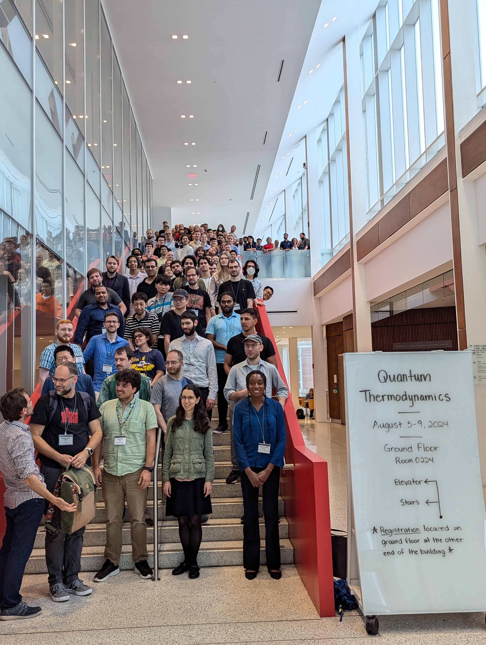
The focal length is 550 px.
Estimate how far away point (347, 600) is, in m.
3.730
